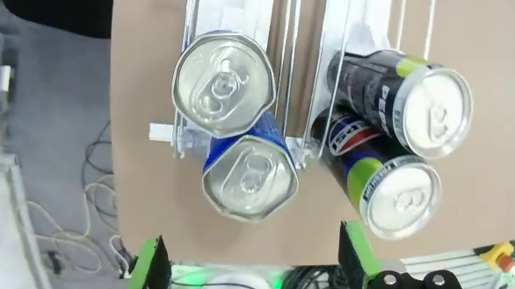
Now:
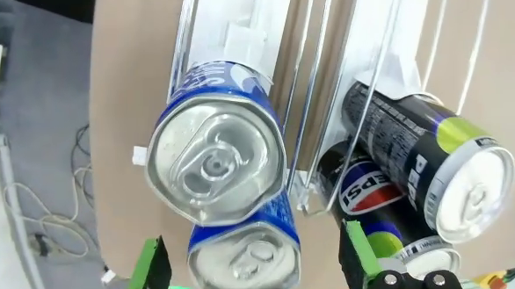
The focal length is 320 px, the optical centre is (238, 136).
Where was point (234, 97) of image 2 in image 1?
[230, 33]
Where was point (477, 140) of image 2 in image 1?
[429, 65]
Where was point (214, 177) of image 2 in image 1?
[223, 96]
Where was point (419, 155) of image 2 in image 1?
[383, 86]
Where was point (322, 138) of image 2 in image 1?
[312, 104]
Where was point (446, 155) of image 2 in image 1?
[403, 78]
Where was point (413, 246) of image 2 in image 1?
[391, 162]
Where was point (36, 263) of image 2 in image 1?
[49, 282]
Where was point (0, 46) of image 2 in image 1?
[8, 67]
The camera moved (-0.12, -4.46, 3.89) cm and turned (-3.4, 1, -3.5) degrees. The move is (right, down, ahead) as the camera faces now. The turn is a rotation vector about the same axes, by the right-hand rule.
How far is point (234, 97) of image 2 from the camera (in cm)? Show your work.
Match in image 1: (230, 33)
Lens distortion: small
Corrected for the turn = (230, 33) rotated by (3.4, -1, 3.5) degrees = (231, 11)
Disparity in y = 11 - 97 = -86 px
Pixels from centre = 11 - 136 = -125 px
Depth = (focal length × move down - pixels from centre × move ahead) / disparity = (320 × (-4.46) - (-125) × 3.89) / (-86) = (-1427.2 - (-486.25)) / (-86) = -940.95 / (-86) = 10.9 cm
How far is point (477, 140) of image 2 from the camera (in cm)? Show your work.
Match in image 1: (429, 65)
Lens distortion: too large to triangulate
Depth by eye ≈ 11.8 cm
